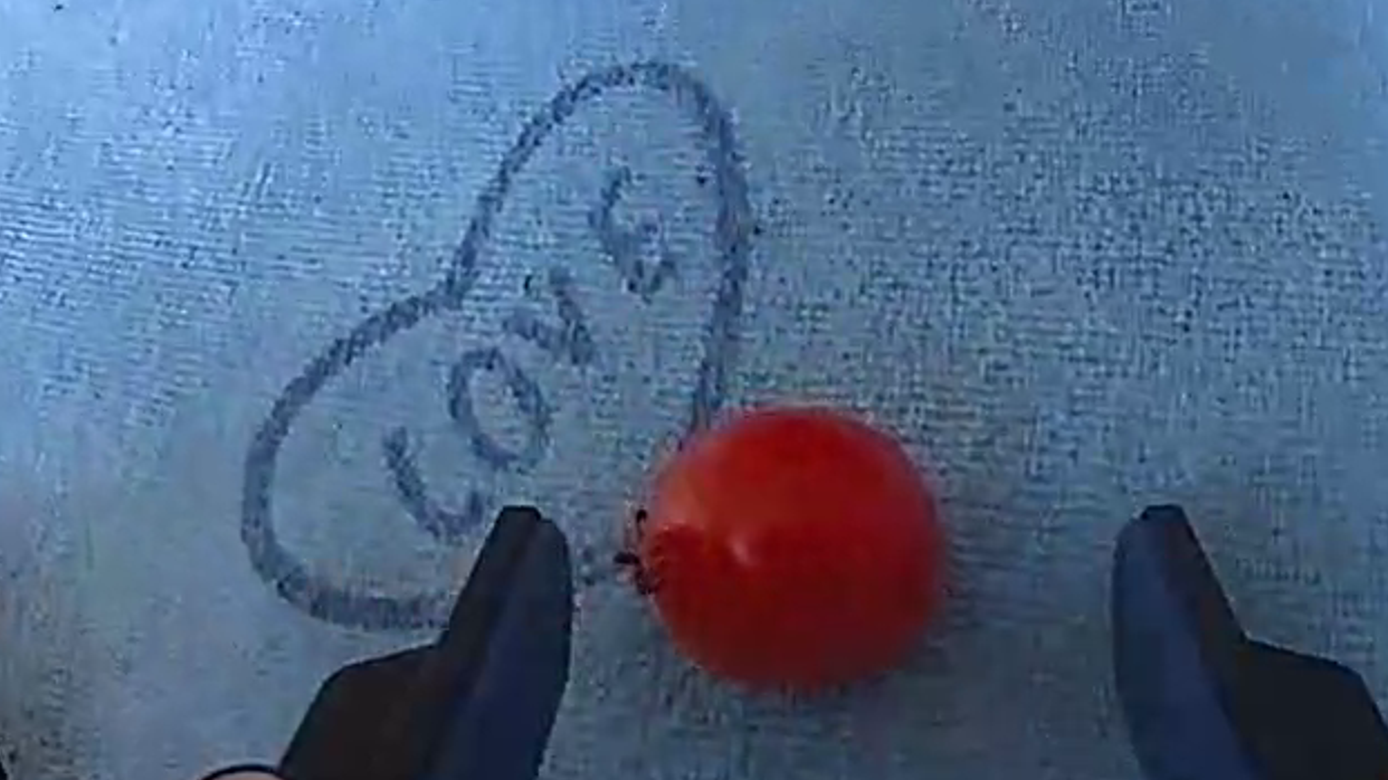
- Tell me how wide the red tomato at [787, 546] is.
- Approximately 2.9 cm.
